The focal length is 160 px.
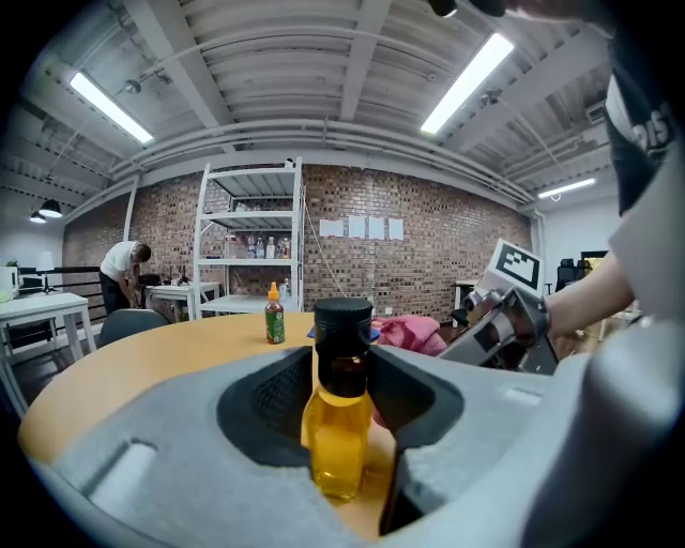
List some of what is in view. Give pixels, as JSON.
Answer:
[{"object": "bottle", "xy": [339, 423]}]

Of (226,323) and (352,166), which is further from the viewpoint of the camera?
(352,166)

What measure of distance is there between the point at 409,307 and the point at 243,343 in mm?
2228

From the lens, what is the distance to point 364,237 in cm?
208.4

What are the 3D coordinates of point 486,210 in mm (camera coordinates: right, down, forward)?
(2870, -1179, 2475)

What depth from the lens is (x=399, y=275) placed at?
2.18 meters

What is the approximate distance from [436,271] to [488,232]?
5.265ft

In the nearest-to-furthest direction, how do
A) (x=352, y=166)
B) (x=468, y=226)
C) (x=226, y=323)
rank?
(x=226, y=323) → (x=352, y=166) → (x=468, y=226)

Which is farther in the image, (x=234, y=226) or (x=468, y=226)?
(x=468, y=226)

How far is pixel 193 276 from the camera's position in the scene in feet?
5.67

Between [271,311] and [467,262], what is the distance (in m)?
3.07

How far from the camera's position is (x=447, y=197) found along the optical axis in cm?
231.9

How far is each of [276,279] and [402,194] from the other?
2125 millimetres

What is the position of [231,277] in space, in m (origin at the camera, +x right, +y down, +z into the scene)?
(-1.405, 0.105, 1.831)

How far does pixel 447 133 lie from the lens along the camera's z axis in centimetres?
175.2

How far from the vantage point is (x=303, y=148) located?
193.5cm

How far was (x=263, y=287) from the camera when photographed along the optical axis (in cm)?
190.0

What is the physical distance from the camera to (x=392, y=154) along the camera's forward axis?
213.5cm
